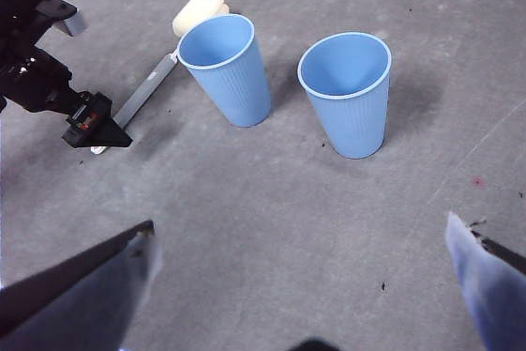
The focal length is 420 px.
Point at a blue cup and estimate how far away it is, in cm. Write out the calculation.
Pixel: (217, 50)
Opposite edges: (210, 18), (236, 125)
Apparent span = sqrt((236 - 210)^2 + (125 - 18)^2) = 110 px
Actual span ≈ 11.8 cm
Distance = focal length * actual span / apparent span = 420 * 11.8 / 110 = 45.1 cm
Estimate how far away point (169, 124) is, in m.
0.523
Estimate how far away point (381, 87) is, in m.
0.351
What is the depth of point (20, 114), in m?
0.598
